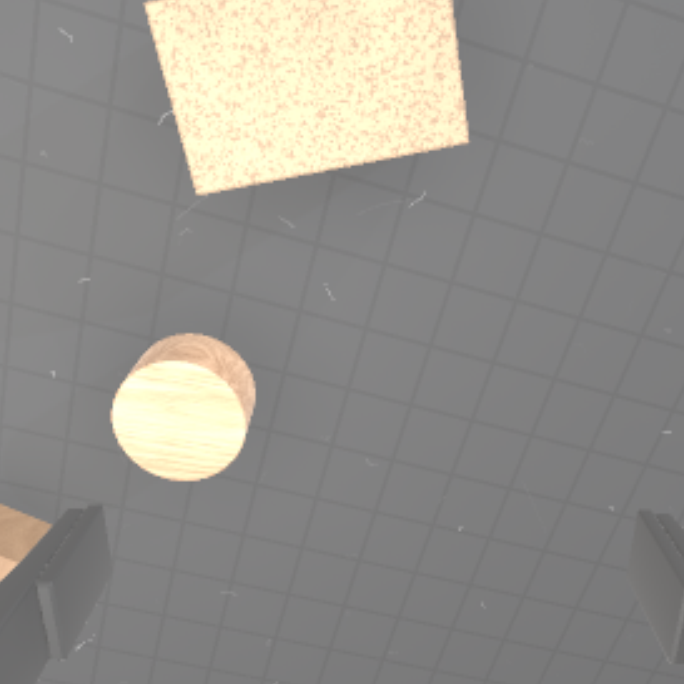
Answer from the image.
fingertip aim correction toward the box at <314, 68>	Left by 0.6 inches, up by 2.8 inches
the cylinder range from camera	10.5 inches
the cylinder lateral offset relative to the gripper	Left by 2.6 inches
